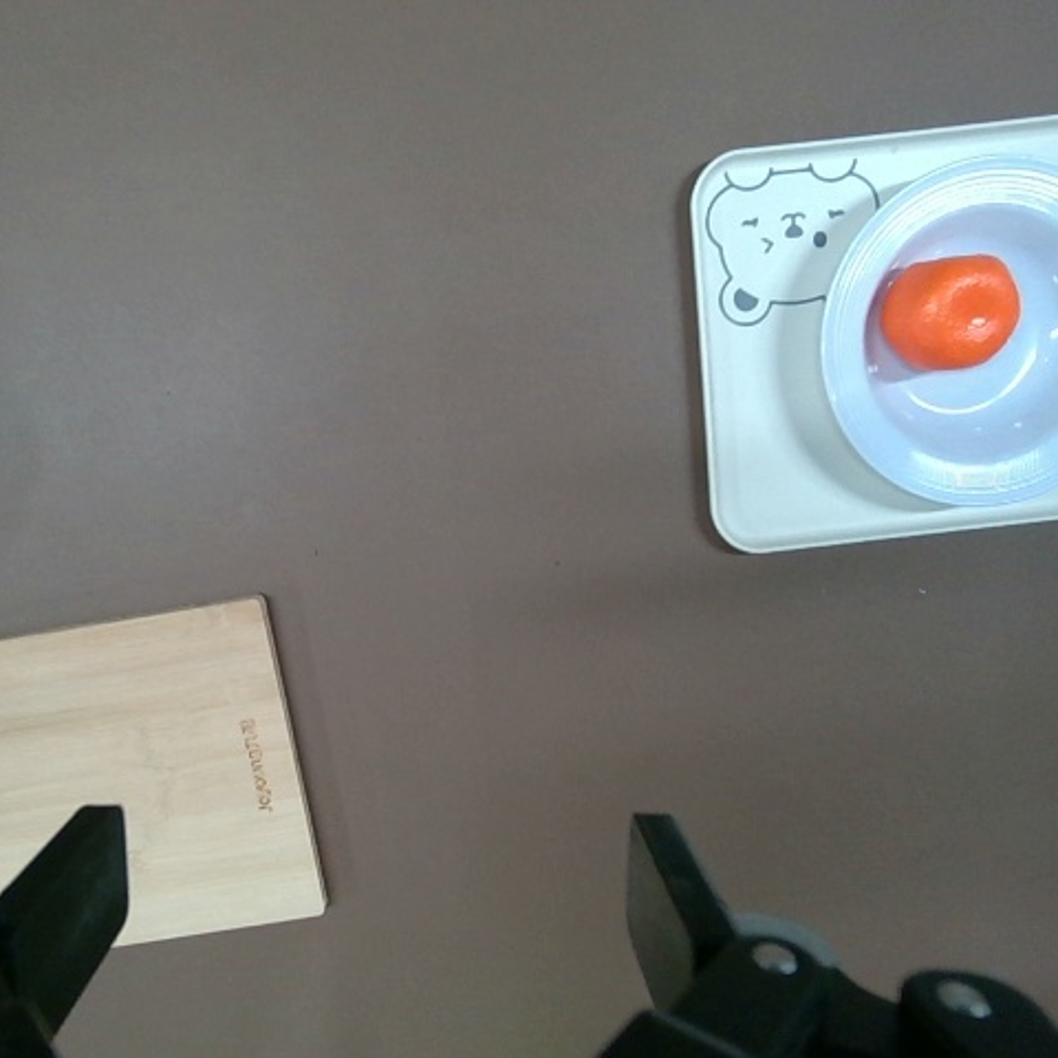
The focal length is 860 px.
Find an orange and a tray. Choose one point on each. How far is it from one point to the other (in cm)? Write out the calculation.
Orange: pixel (951, 309), depth ≈ 52.7 cm
Tray: pixel (774, 210), depth ≈ 56.2 cm
Offset across the image ≈ 12.2 cm
Depth offset = 56.2 − 52.7 = 3.5 cm
Distance = √(offset across the image² + depth offset²) = √(12.2² + 3.5²) = 12.7 cm
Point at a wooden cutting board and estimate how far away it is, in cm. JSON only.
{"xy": [153, 717], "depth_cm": 59.4}
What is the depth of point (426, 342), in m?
0.574
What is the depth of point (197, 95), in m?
0.550
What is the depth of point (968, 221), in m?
0.564
